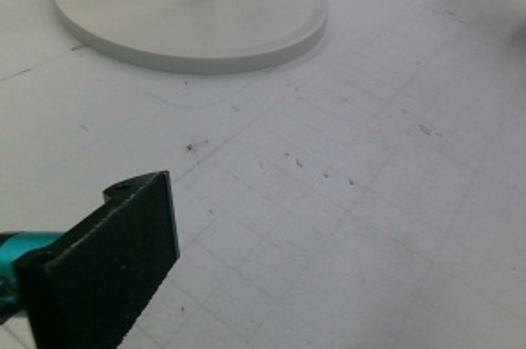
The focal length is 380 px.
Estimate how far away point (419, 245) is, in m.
0.192
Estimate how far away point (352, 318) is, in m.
0.161
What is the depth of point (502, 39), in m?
0.379
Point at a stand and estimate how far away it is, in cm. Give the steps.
Pixel: (189, 11)
Endpoints: (57, 14), (327, 14)
Apparent span = 327 − 57 = 270 px
Real span ≈ 19.8 cm
Depth = focal length × real span / apparent span = 380 × 19.8 / 270 = 27.9 cm
